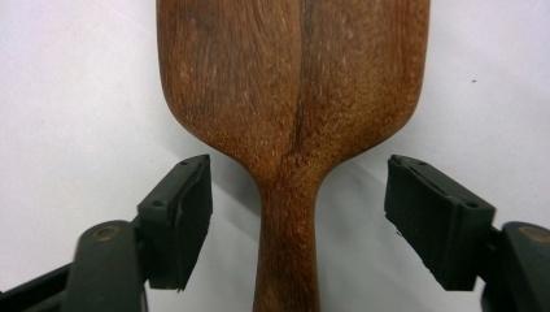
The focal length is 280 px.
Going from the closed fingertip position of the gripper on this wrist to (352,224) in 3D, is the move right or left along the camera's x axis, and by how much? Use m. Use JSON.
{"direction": "right", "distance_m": 0.023}

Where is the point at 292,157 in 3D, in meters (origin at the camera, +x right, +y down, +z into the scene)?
(0.005, 0.001, 0.082)

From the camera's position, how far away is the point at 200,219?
8.2 cm

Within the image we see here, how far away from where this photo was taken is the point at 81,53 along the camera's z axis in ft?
0.40

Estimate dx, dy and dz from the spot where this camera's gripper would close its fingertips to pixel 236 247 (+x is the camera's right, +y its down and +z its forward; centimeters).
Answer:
(-2.4, 3.1, 0.2)

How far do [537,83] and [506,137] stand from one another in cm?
2.5

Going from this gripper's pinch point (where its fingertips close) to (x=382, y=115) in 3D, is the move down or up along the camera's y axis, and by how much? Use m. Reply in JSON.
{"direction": "up", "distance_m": 0.018}

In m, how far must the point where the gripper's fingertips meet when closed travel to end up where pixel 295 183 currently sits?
0.03

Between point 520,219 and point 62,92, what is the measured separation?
0.644 ft

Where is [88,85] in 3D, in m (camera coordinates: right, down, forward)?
(-0.079, -0.030, 0.120)

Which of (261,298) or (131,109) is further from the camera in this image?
(131,109)

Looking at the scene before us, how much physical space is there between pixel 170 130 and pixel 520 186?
0.14 m

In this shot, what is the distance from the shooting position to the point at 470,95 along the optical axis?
0.378 feet

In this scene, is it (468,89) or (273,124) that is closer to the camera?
(273,124)

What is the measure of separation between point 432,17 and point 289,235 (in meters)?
0.11

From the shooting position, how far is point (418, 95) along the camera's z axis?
0.09m

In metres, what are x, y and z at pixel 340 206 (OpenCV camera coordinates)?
(0.027, 0.020, 0.114)

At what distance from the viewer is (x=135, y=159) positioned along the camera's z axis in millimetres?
117

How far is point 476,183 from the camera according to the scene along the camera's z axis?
0.372 ft

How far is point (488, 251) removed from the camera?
0.06 m

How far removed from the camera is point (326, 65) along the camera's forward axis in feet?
0.25

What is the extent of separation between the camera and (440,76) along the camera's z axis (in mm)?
116

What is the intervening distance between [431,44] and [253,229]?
0.11 m

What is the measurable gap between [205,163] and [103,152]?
2.24 inches
